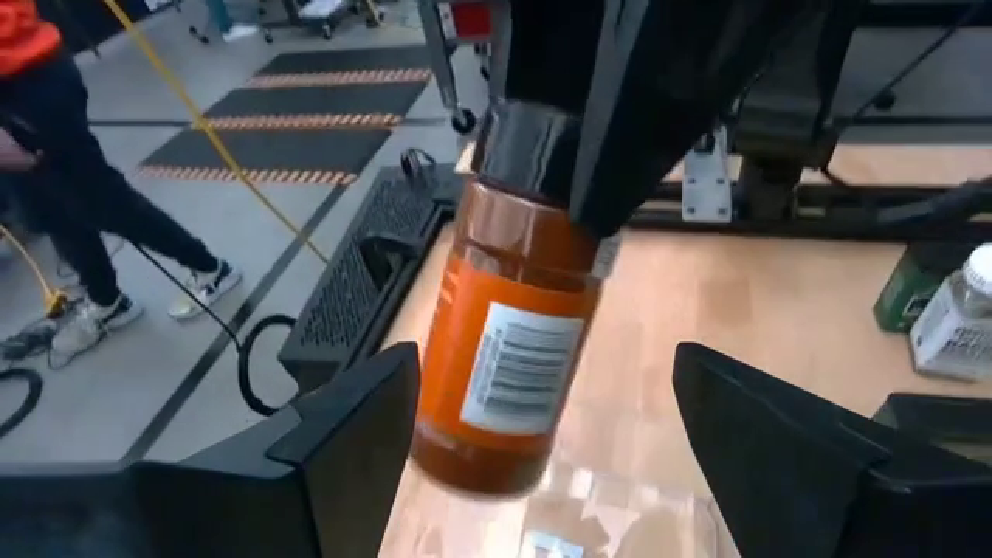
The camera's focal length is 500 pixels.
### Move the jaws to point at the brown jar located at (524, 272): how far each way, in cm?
left 0.4 cm / up 1.7 cm

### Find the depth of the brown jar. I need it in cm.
12.0 cm

